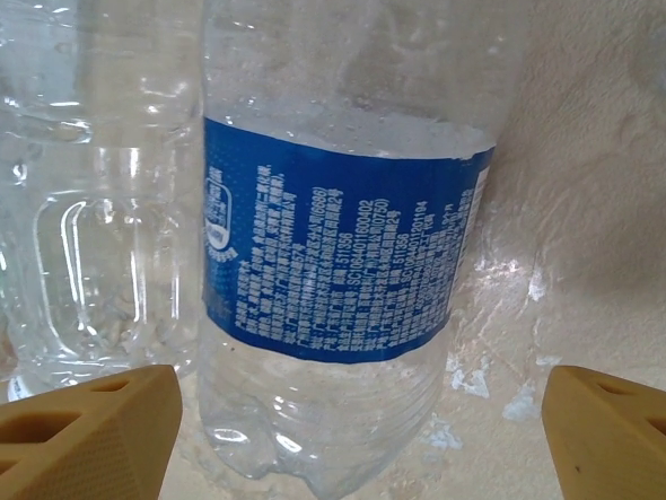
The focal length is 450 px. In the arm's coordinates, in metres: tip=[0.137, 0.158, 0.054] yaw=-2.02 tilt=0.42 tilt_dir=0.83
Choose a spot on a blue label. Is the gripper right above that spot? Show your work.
Blue label: pixel (344, 240)
Where the gripper would land: (361, 386)
Error right in the image ~ 0.001 m
Error up in the image ~ 0.036 m
Image right, in the arm's axes = (cos(yaw), sin(yaw)) = (cos(-2.02), sin(-2.02)) = (-0.434, -0.901)
Image up, in the arm's axes = (-sin(yaw), cos(yaw)) = (0.901, -0.434)
Move = error right * image right + error up * image up = 0.001 * (-0.434, -0.901) + 0.036 * (0.901, -0.434) = (0.032, -0.017) m
Goal = tip + move = (0.137, 0.158) + (0.032, -0.017) = (0.169, 0.141) m
Length of the move = sqrt(0.032**2 + (-0.017)**2) = 0.036 m
Lined up (within 0.02 m)? 0.036 >= 0.02, so no
